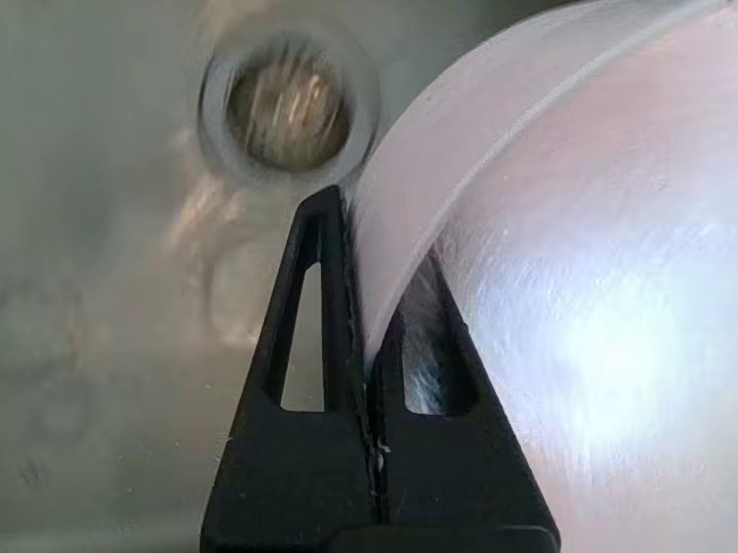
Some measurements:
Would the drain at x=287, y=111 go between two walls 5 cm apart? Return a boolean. False
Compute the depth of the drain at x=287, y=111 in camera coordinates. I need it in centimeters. 44
